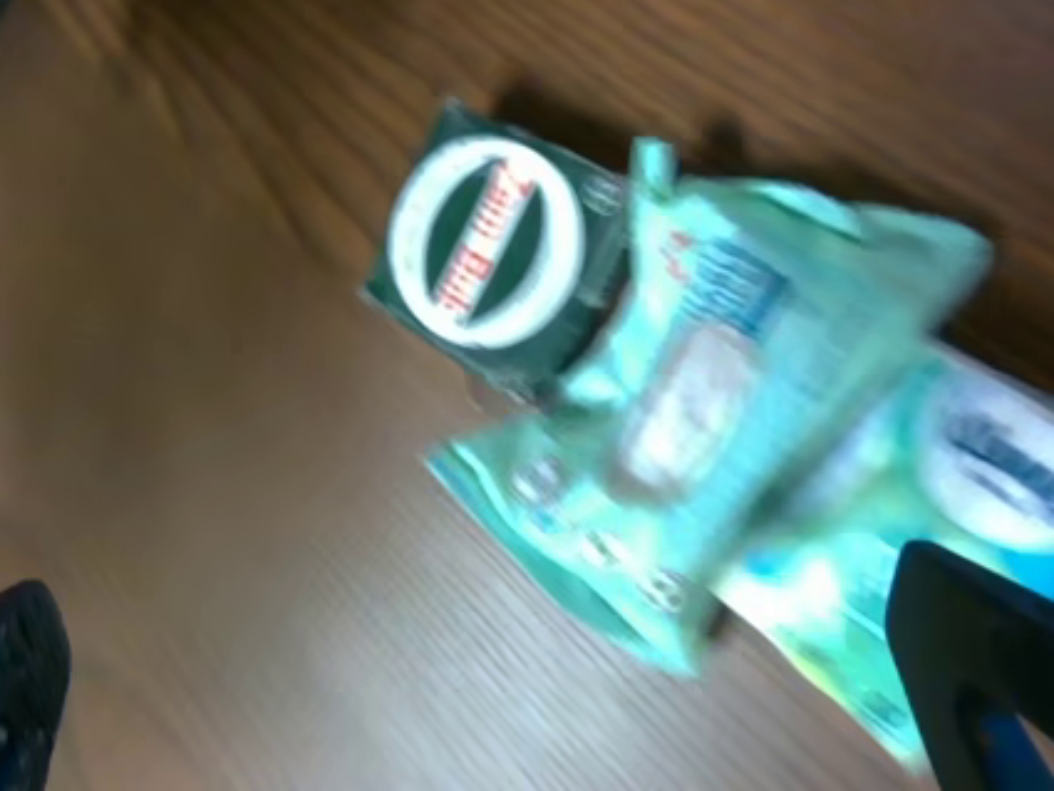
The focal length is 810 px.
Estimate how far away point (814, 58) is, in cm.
19.9
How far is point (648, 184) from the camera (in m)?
0.19
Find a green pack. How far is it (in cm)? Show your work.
Position in the image: (494, 278)
Edge pixels: (397, 201), (608, 306)
Apparent span = √((608 - 397)² + (306 - 201)²) = 236 px
True span ≈ 6.6 cm
Depth = focal length · true span / apparent span = 810 · 6.6 / 236 = 22.7 cm
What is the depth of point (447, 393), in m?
0.25
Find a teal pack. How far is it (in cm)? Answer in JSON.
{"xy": [797, 286], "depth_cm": 17.1}
